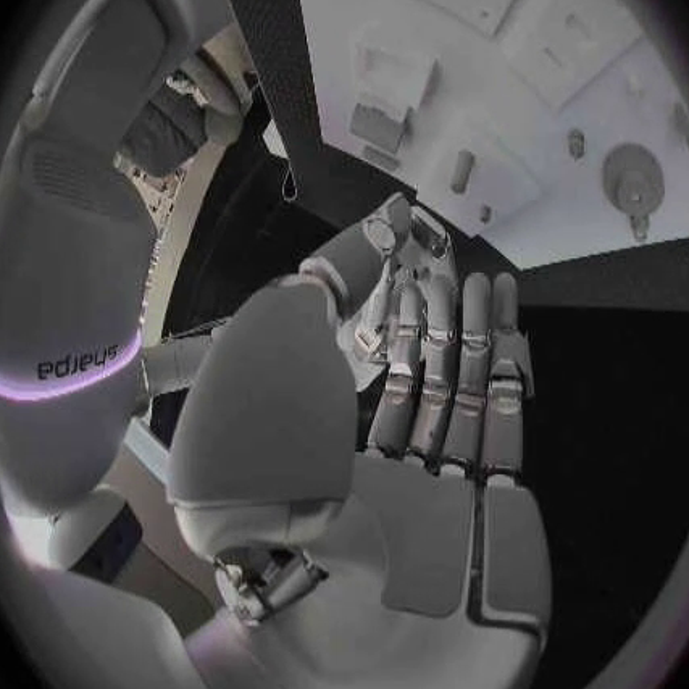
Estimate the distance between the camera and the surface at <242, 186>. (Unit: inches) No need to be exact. approx. 44 inches
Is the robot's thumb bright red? No, it's grey.
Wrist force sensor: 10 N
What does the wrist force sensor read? 10 N
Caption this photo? A grey robotic hand reaches near a pale table with small parts on it.
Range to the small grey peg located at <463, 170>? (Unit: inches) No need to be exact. approx. 7 inches
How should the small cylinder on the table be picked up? Gently pinch it by its sides.
